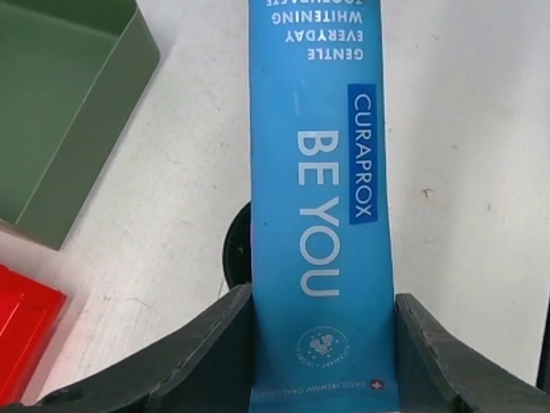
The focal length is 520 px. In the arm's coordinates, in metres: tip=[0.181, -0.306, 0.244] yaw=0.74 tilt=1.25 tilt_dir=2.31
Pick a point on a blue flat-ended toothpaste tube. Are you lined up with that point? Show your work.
Blue flat-ended toothpaste tube: at (320, 213)
Spot straight below the gripper: (324, 302)
Error right in the picture ≈ 0.000 m
Error up in the picture ≈ 0.013 m
Picture right, in the arm's axes = (cos(yaw), sin(yaw)) = (cos(0.74), sin(0.74)) = (0.738, 0.674)
Picture up, in the arm's axes = (-sin(yaw), cos(yaw)) = (-0.674, 0.738)
Move = error right × picture right + error up × picture up = 0.000 × (0.738, 0.674) + 0.013 × (-0.674, 0.738) = (-0.009, 0.010) m
New position = tip + move = (0.181, -0.306) + (-0.009, 0.010) = (0.172, -0.296) m
Distance to move = √((-0.009)² + 0.010²) = 0.013 m
Lined up (within 0.02 m)? 0.013 < 0.02, so yes
